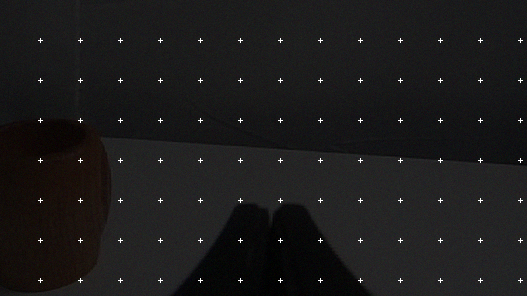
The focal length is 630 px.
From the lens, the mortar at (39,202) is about 0.449 m away.
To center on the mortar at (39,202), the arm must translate left.
